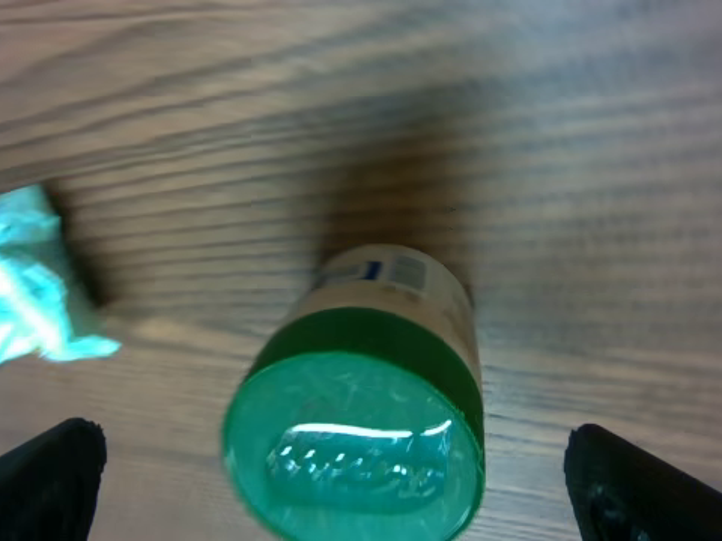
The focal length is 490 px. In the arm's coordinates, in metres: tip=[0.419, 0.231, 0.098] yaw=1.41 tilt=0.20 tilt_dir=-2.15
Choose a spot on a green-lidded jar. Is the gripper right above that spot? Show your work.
Green-lidded jar: pixel (355, 429)
Spot straight below the gripper: (357, 393)
Error right in the image: about -0.001 m
Error up in the image: about -0.009 m
Image right, in the arm's axes = (cos(yaw), sin(yaw)) = (cos(1.41), sin(1.41)) = (0.160, 0.987)
Image up, in the arm's axes = (-sin(yaw), cos(yaw)) = (-0.987, 0.160)
Move = error right * image right + error up * image up = -0.001 * (0.160, 0.987) + (-0.009) * (-0.987, 0.160) = (0.009, -0.002) m
New position = tip + move = (0.419, 0.231) + (0.009, -0.002) = (0.428, 0.229) m
Length of the move = sqrt(0.009^2 + (-0.002)^2) = 0.009 m
Lined up (within 0.02 m)? 0.009 < 0.02, so yes
